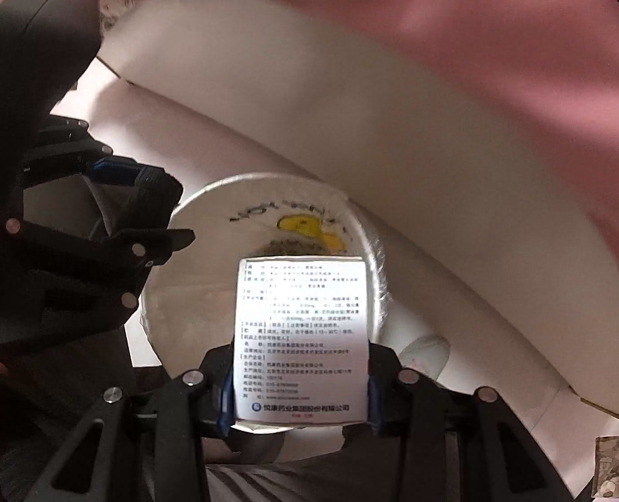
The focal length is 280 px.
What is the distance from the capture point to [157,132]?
601mm

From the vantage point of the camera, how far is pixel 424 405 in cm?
6.0

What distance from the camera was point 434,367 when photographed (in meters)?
0.42

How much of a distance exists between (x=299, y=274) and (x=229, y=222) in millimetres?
268

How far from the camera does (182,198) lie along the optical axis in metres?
0.56

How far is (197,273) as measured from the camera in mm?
338

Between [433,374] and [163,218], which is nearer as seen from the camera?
[163,218]

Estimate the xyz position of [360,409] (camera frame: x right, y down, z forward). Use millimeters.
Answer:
(16, 47, 71)

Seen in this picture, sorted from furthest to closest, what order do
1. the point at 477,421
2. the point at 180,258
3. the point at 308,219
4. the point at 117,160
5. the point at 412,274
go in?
1. the point at 412,274
2. the point at 308,219
3. the point at 180,258
4. the point at 117,160
5. the point at 477,421

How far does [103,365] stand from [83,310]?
0.19 metres

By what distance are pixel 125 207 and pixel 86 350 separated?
0.16 metres

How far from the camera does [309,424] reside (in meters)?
0.07

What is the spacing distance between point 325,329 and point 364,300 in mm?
15

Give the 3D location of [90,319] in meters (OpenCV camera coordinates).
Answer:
(-0.079, 0.024, 0.073)

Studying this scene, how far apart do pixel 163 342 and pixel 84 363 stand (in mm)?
93

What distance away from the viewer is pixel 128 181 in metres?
0.14

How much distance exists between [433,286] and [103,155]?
1.654 ft

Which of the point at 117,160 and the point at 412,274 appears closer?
the point at 117,160

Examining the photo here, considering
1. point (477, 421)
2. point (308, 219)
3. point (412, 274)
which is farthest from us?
point (412, 274)

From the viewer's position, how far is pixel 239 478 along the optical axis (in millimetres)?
153

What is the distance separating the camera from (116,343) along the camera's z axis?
22.3cm

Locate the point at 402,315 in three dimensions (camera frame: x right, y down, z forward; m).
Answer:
(0.170, 0.116, 0.470)
